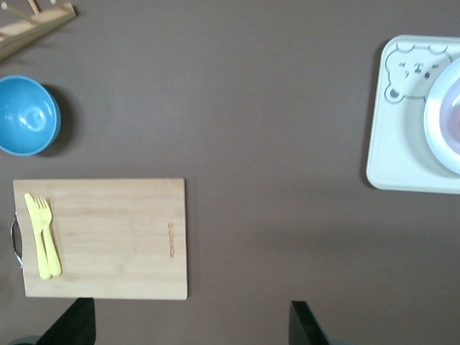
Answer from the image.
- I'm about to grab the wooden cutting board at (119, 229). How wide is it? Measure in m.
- About 0.321 m
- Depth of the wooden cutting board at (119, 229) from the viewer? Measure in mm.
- About 632 mm
